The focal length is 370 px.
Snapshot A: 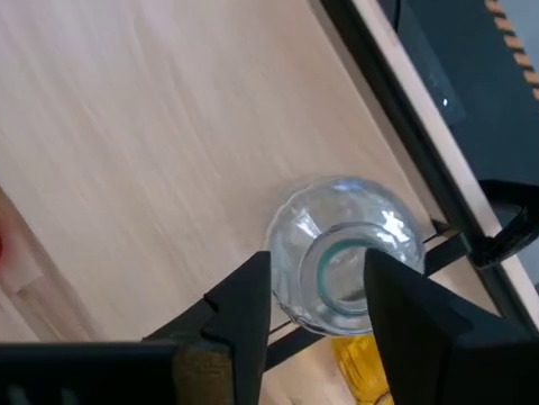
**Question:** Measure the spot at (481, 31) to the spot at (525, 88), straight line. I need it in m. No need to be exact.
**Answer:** It's about 0.23 meters.

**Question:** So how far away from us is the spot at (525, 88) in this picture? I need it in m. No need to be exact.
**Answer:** Close to 1.11 meters.

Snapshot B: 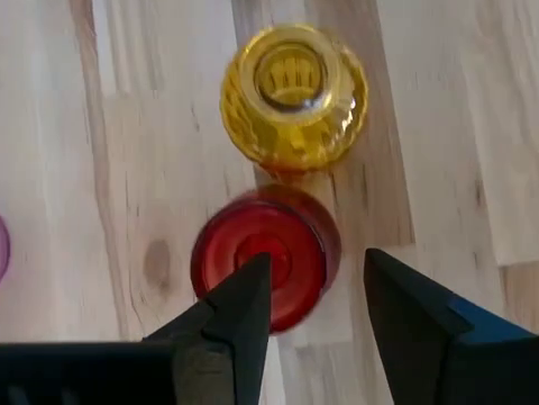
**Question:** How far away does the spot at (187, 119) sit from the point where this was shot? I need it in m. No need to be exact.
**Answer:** About 0.23 meters from the camera.

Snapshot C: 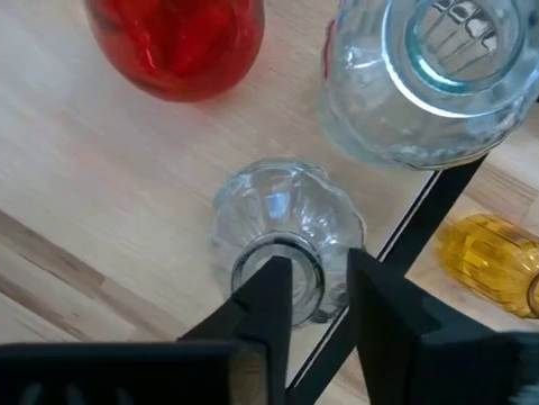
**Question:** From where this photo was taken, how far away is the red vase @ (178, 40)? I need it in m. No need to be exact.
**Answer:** Approximately 0.14 meters.

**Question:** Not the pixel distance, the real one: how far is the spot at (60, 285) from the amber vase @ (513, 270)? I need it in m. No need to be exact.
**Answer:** Roughly 0.39 meters.

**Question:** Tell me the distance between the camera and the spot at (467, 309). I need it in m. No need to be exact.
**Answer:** Looks like 0.32 meters.

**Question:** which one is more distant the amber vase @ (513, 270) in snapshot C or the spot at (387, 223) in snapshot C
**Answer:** It's the amber vase @ (513, 270) in snapshot C.

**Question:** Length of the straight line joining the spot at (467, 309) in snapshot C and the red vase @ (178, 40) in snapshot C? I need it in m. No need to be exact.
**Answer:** Just about 0.32 meters.

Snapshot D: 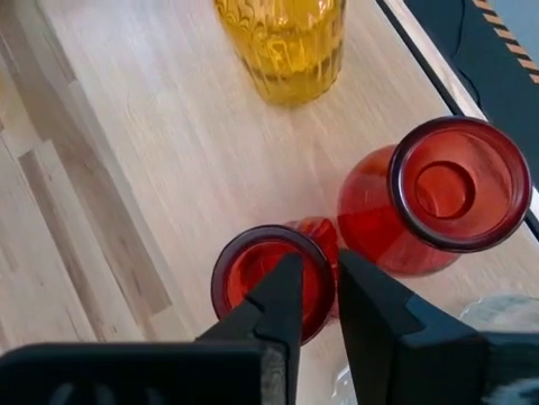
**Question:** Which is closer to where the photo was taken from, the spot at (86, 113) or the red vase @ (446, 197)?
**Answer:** It's the red vase @ (446, 197).

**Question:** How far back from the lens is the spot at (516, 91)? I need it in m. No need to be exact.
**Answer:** I'd say 1.12 meters.

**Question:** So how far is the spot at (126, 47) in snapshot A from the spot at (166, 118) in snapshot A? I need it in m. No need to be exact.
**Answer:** Around 0.04 meters.

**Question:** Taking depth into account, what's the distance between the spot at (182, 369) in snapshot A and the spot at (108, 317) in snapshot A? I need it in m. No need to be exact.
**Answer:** Looks like 0.20 meters.

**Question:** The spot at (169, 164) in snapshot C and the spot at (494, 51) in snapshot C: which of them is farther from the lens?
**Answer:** The spot at (169, 164) in snapshot C is farther.

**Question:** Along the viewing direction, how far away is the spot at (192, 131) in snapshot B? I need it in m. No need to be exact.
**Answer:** 0.23 meters or so.

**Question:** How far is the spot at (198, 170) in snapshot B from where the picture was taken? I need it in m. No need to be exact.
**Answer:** Maybe 0.22 meters.

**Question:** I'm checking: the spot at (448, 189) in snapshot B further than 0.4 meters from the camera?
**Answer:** No.

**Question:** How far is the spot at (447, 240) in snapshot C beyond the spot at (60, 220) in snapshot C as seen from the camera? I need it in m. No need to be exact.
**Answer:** Approximately 0.12 meters.

